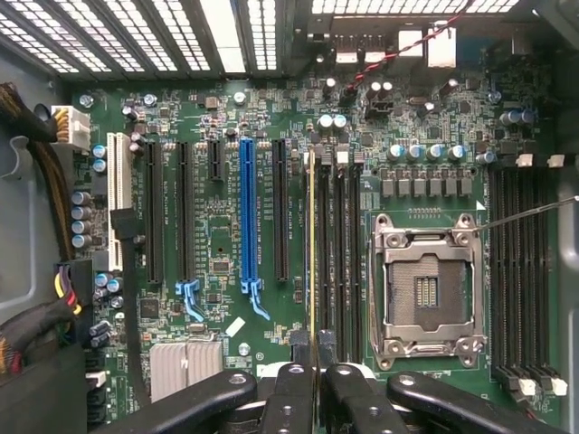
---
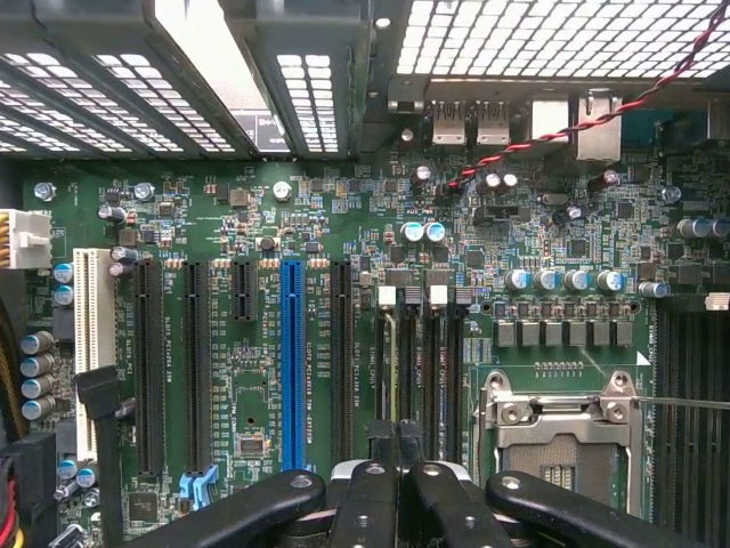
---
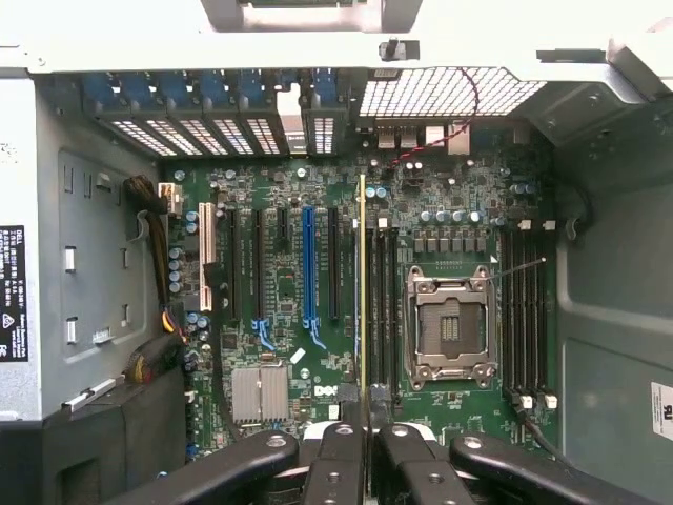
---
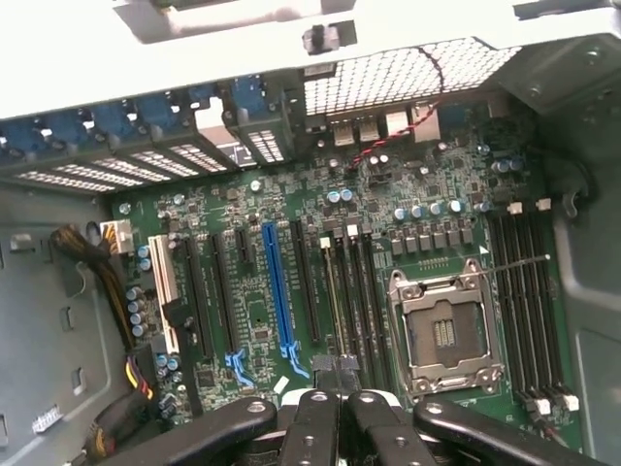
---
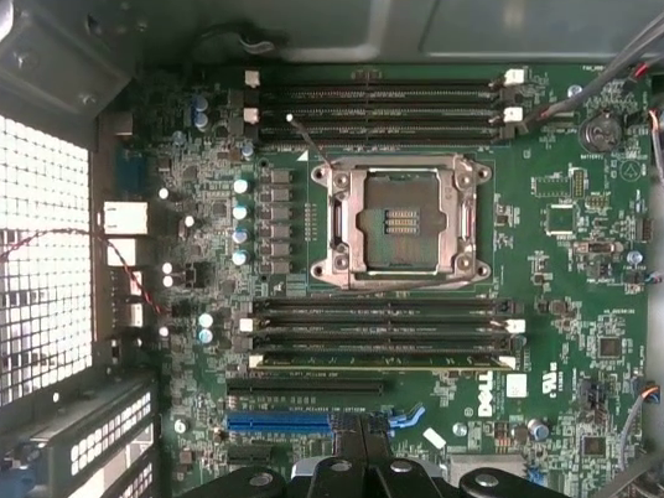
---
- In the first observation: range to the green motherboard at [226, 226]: 24 cm
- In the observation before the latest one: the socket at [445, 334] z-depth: 28 cm
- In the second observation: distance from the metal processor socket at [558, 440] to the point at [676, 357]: 7 cm
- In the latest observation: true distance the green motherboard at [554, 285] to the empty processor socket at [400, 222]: 10 cm
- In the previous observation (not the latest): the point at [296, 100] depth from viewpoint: 22 cm
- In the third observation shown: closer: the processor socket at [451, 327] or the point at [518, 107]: the point at [518, 107]
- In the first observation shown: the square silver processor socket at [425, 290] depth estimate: 24 cm
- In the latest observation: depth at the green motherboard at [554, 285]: 28 cm
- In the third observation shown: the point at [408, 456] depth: 10 cm
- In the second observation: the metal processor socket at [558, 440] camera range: 20 cm
